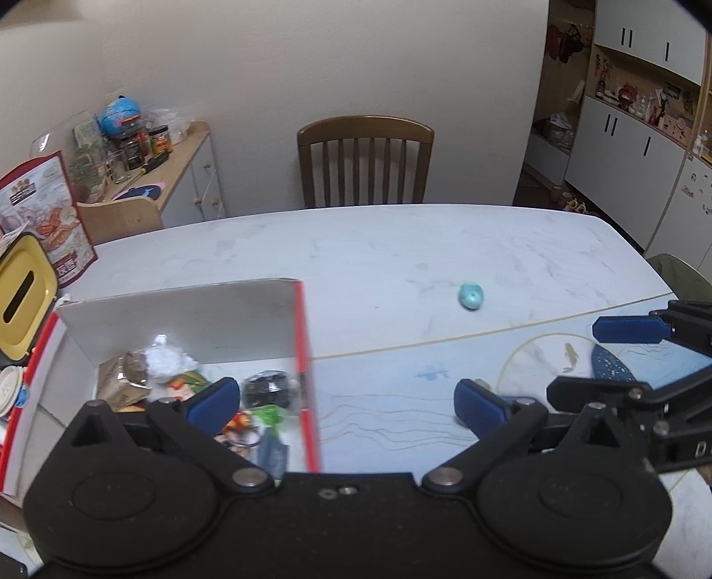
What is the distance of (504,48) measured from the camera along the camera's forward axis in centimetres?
86.0

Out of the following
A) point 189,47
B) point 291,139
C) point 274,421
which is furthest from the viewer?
point 291,139

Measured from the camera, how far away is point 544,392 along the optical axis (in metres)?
0.319

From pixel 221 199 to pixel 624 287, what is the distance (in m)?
1.217

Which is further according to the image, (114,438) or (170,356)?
(170,356)

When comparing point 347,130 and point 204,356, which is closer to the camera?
point 204,356

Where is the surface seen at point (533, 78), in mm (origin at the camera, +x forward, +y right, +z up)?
(946, 737, 904)

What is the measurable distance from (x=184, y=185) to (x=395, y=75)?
30.37 inches

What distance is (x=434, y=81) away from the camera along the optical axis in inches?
37.47

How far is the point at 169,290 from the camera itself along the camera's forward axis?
26.5cm

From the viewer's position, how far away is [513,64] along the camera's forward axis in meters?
0.906

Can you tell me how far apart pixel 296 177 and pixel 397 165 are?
36.7cm

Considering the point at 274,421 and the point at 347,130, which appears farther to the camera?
the point at 347,130

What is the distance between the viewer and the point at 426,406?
1.016ft

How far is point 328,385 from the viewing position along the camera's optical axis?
1.074 feet

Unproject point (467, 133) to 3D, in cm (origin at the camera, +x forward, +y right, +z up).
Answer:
(111.3, 46.0, 66.2)

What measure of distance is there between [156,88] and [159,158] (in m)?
0.359

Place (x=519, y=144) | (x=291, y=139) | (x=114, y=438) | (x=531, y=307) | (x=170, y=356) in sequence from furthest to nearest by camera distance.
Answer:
(x=519, y=144) → (x=291, y=139) → (x=531, y=307) → (x=170, y=356) → (x=114, y=438)

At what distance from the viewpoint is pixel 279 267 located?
454 mm

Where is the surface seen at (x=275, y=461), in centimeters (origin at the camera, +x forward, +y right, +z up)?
(23.2, -5.7, -12.1)

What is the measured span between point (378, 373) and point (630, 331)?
0.242m

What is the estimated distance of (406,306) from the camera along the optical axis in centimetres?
40.5

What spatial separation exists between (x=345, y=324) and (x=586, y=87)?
8.998 ft
